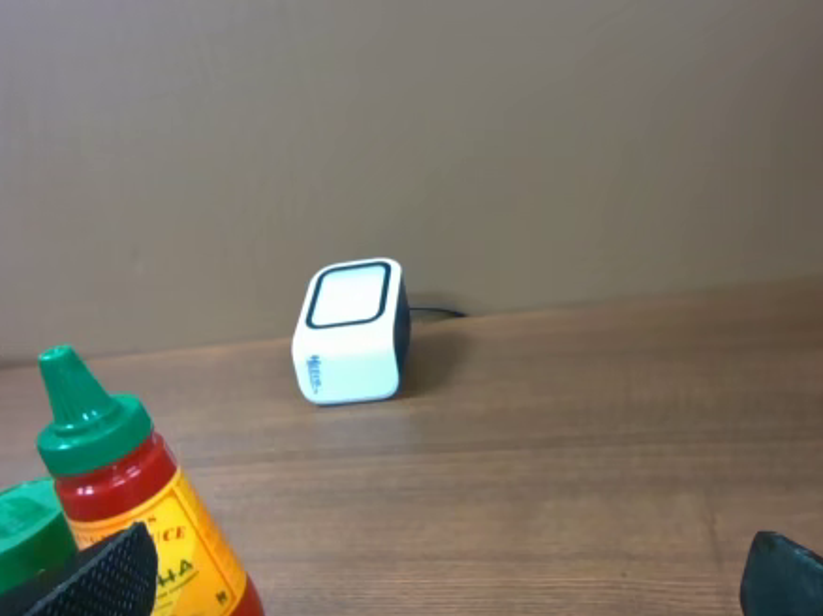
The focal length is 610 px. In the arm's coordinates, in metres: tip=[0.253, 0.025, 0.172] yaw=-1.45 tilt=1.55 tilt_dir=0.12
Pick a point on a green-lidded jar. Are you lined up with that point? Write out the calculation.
Green-lidded jar: pixel (10, 541)
Where the gripper would land if lowered vertically: below the picture
Gap right in the picture ≈ -0.235 m
Gap up in the picture ≈ 0.150 m
Picture right, in the arm's axes = (cos(yaw), sin(yaw)) = (cos(-1.45), sin(-1.45)) = (0.121, -0.993)
Picture up, in the arm's axes = (-sin(yaw), cos(yaw)) = (0.993, 0.121)
Move = gap right * picture right + gap up * picture up = -0.235 * (0.121, -0.993) + 0.150 * (0.993, 0.121) = (0.121, 0.252) m
New position = tip + move = (0.253, 0.025) + (0.121, 0.252) = (0.374, 0.277) m
Length of the move = sqrt(0.121^2 + 0.252^2) = 0.280 m
Lined up (within 0.02 m)? 0.280 >= 0.02, so no
